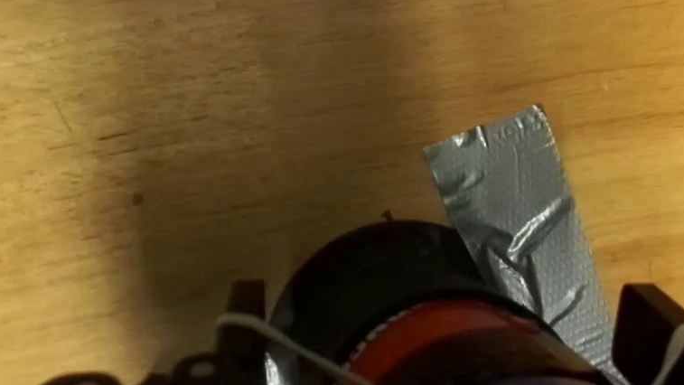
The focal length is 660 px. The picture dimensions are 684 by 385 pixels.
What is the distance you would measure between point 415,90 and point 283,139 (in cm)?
5.1

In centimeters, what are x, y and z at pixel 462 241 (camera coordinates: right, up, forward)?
(4.4, -1.8, 24.5)

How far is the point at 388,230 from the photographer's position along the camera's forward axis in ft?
0.777

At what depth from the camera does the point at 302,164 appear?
239 millimetres

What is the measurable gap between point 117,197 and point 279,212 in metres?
0.058

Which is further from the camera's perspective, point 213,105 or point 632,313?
point 213,105

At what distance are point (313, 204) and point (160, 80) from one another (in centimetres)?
6.9

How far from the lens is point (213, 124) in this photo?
0.234m

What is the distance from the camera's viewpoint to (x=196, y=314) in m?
0.240

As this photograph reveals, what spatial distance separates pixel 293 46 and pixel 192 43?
1.39 inches

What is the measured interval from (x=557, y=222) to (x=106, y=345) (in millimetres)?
173

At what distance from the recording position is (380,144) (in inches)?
9.52

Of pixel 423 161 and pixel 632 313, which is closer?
pixel 632 313

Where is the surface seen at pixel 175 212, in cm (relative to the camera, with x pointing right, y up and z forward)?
(-6.0, -0.7, 23.6)

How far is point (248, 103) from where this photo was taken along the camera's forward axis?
0.235 m

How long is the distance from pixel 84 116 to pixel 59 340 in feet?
0.267

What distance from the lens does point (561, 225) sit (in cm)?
25.1

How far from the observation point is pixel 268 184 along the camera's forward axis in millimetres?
239

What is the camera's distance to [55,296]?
23.4 centimetres

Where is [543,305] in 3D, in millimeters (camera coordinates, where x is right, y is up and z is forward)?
(76, -43, 252)
